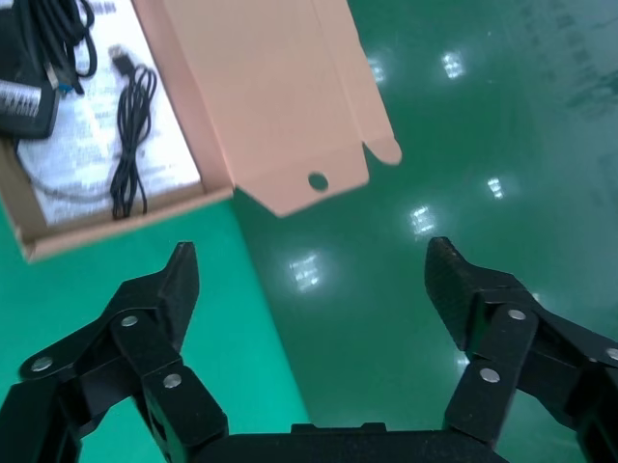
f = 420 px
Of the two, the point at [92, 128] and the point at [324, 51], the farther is the point at [324, 51].
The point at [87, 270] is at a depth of 0.340 m.
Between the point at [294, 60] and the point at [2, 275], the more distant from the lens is the point at [294, 60].
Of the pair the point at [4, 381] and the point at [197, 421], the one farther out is the point at [4, 381].
